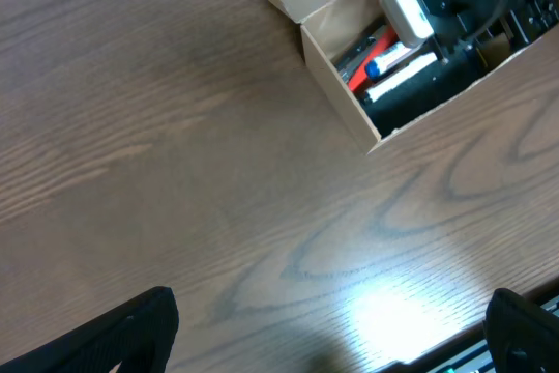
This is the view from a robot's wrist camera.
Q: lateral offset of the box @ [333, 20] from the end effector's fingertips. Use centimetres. 0.5 cm right.
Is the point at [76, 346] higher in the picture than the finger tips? No.
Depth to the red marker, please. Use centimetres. Approximately 39.6 cm.
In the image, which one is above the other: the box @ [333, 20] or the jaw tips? The box @ [333, 20].
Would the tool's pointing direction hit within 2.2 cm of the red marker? No.
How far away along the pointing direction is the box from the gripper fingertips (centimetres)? Approximately 31.6 cm.
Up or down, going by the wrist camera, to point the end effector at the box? Up.
